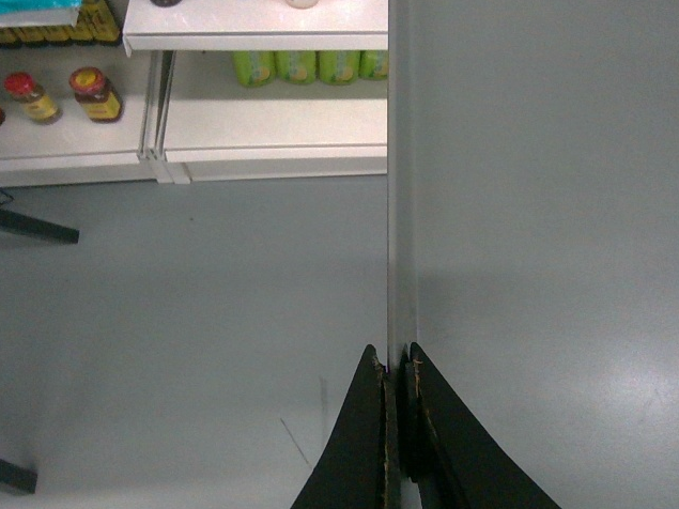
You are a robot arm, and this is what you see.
Which of these is closer to the viewer: the spot at pixel [152, 81] or the spot at pixel [661, 320]? Format: JSON
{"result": "spot at pixel [661, 320]"}

Which of these is closer to the viewer: the spot at pixel [657, 30] or the spot at pixel [42, 87]? Format: JSON
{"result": "spot at pixel [657, 30]"}

Which of these is closer to the viewer: the spot at pixel [652, 180] or the spot at pixel [611, 463]? Format: JSON
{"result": "spot at pixel [611, 463]"}

What's the range from the camera to the spot at pixel [631, 147] in millimetres? Format: JSON
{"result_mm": 127}

What is the true 3D distance from the spot at pixel [652, 180] to the spot at pixel [657, 30] in millimetres? Format: JSON
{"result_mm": 58}

